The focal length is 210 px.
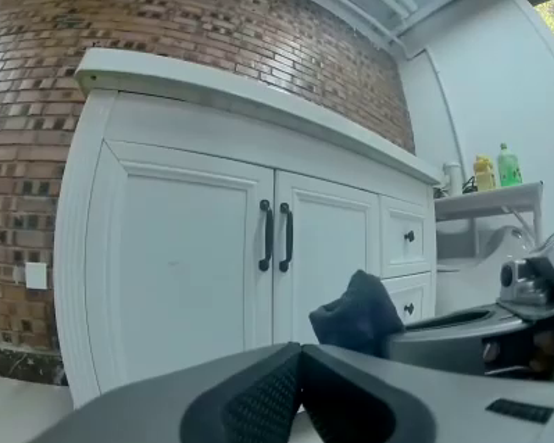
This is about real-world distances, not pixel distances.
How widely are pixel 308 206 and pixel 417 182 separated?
49.4 cm

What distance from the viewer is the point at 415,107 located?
1.640 metres

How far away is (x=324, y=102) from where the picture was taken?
1.202 m

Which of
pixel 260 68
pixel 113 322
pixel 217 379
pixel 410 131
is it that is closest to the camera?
pixel 217 379

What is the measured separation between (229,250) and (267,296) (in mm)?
110

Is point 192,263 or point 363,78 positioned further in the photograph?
point 363,78

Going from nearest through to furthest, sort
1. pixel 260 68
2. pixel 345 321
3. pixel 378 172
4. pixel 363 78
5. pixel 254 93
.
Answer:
1. pixel 345 321
2. pixel 254 93
3. pixel 378 172
4. pixel 260 68
5. pixel 363 78

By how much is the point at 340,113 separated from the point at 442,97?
3.709 feet

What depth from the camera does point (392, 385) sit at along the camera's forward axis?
54 mm

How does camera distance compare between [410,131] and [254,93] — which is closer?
[254,93]

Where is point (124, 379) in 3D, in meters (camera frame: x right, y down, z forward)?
(-0.253, 0.246, 0.246)

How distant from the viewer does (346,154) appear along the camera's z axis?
499 mm

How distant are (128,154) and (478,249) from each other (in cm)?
182.7

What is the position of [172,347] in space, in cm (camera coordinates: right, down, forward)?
(-17.5, 20.2, 29.3)

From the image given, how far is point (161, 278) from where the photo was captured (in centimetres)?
30.4

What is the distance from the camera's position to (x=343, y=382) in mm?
65

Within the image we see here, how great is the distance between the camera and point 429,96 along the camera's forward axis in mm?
1512

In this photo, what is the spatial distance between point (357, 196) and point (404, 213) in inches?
8.83

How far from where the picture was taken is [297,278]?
40.5 cm

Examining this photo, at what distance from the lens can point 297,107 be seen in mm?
398

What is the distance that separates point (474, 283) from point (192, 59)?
171.1cm

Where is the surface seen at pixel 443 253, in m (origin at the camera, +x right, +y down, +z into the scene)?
(1.245, 0.224, 1.278)

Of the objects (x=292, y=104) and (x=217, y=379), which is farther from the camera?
(x=292, y=104)
